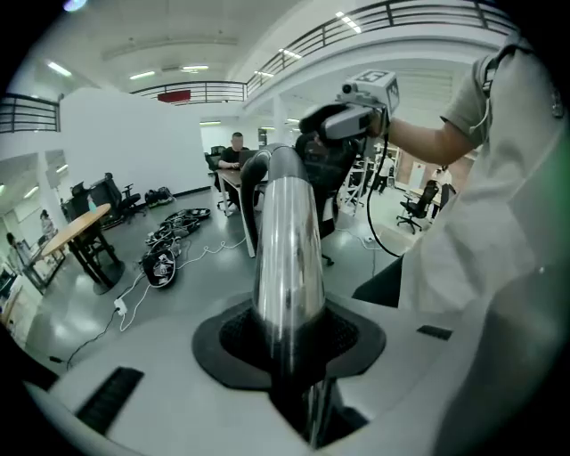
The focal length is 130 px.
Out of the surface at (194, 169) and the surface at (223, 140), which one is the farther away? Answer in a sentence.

Comparing the surface at (223, 140) and the surface at (194, 169), the more distant object is the surface at (223, 140).

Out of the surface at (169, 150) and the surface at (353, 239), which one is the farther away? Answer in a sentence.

Comparing the surface at (353, 239) and the surface at (169, 150), the more distant object is the surface at (169, 150).

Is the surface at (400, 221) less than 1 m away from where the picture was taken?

No

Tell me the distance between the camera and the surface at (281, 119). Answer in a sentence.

Relative to the camera, the surface at (281, 119) sits at a depth of 2.86 m.

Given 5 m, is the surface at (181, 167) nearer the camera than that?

Yes

